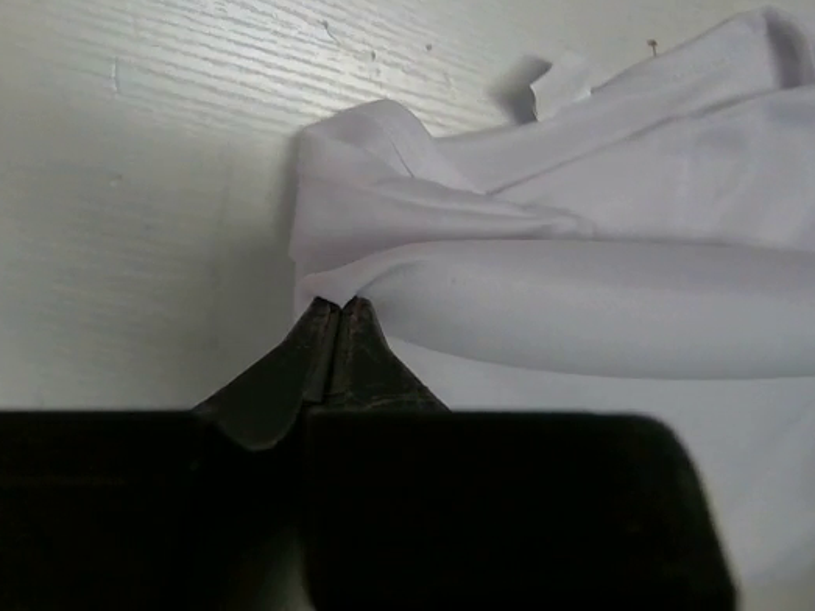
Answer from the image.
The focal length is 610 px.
Query: Need the left-right offset of the white cloth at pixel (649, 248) wrt the fingertips. Answer in m. Roughly is fine. Reply in plain English.
Result: The arm's lateral step to align the jaws with the white cloth is 0.11 meters right.
